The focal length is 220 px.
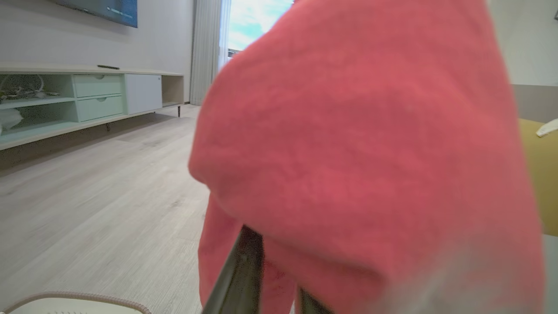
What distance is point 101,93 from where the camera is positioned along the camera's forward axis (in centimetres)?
142.0

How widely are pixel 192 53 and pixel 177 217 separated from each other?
3282 mm

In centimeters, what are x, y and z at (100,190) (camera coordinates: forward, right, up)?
(101.0, -84.3, -15.9)

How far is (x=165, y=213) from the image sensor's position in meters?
0.942

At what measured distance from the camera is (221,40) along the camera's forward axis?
3.418 metres

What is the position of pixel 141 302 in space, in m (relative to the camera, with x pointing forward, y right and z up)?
(0.575, -0.372, -0.395)

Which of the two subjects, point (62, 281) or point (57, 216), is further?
point (57, 216)

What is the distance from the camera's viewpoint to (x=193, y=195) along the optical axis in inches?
43.73

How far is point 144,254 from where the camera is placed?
726 millimetres

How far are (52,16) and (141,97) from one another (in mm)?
718

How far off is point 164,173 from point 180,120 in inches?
55.92

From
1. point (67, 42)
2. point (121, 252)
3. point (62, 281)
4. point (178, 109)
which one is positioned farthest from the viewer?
point (178, 109)

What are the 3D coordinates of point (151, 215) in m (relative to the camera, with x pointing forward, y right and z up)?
(0.917, -0.540, -0.249)

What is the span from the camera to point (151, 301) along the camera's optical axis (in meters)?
0.591

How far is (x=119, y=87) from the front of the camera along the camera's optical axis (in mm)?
1567

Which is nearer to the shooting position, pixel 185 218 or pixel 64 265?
pixel 64 265

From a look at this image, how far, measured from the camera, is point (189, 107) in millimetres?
3318

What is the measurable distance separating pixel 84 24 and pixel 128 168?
1229 millimetres

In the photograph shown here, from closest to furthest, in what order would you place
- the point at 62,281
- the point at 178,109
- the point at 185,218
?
the point at 62,281, the point at 185,218, the point at 178,109

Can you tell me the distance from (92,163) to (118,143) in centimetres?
37.4

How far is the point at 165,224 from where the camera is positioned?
34.62 inches

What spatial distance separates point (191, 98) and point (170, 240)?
325.2cm

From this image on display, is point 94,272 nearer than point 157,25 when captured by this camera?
Yes
